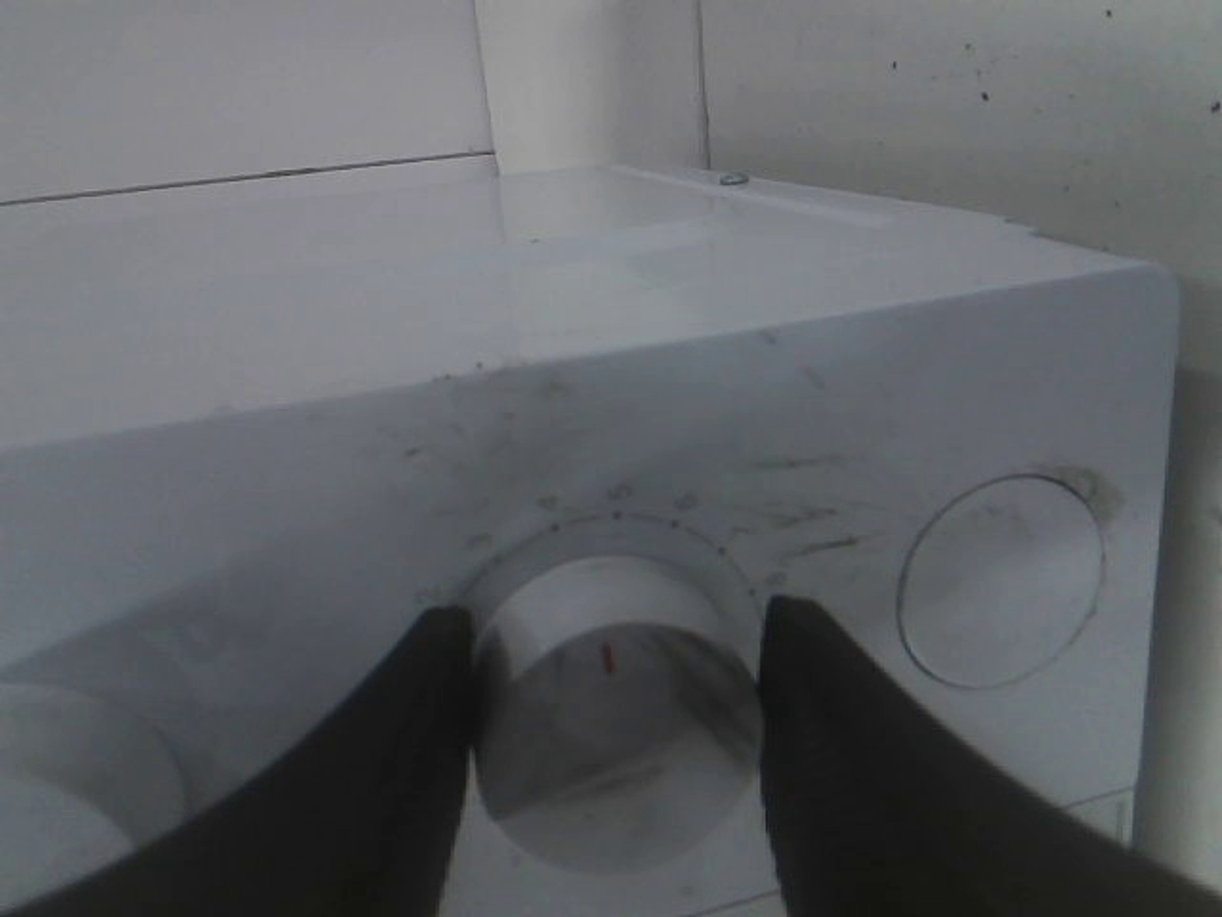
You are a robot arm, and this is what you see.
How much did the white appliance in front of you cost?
I can't tell its price from the photo.
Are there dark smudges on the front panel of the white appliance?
Yes, there are dark smudges and scuffs on the front panel.
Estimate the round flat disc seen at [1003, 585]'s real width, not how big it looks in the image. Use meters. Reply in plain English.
For the round flat disc seen at [1003, 585], the width is 0.035 meters.
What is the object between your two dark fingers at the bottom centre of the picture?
It is a round white control knob on the front of a white appliance.
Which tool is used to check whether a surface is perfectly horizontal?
A spirit level
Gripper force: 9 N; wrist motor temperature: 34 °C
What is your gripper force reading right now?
My gripper force reading is 9 N.
